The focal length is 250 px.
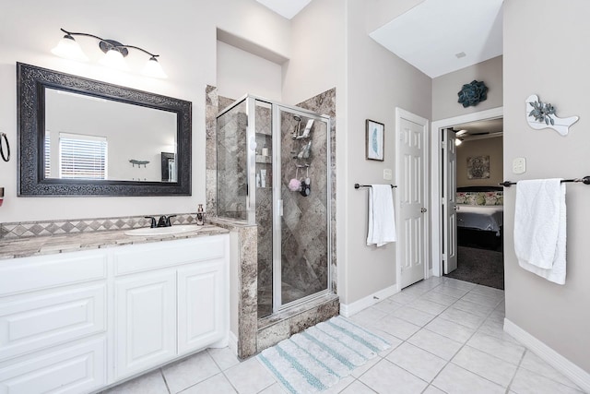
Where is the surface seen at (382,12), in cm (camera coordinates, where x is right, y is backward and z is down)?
(84, -244, -179)

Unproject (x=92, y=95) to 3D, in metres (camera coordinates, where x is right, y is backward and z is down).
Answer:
(-1.44, -1.80, -0.72)

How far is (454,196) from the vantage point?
3811 millimetres

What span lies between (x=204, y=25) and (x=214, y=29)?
94 mm

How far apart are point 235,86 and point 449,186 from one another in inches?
125

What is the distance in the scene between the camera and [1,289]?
1.14 m

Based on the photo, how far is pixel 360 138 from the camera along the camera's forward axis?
2500 millimetres

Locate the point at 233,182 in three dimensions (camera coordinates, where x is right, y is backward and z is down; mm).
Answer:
(-532, -2189, -128)

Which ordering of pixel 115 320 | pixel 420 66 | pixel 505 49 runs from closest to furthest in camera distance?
pixel 115 320
pixel 505 49
pixel 420 66

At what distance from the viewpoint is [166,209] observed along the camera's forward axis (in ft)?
6.91

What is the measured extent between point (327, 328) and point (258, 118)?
6.10ft

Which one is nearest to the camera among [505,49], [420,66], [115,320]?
[115,320]

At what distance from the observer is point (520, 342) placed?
1916 mm

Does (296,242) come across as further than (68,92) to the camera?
Yes

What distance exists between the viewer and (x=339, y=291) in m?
2.44

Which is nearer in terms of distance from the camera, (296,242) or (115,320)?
(115,320)

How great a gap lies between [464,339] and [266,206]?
190 centimetres

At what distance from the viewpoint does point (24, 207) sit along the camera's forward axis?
1602mm

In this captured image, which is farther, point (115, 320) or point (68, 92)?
point (68, 92)

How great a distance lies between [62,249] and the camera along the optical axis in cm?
126

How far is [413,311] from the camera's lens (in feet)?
8.14

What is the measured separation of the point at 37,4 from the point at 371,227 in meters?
3.03

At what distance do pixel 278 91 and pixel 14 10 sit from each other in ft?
7.19
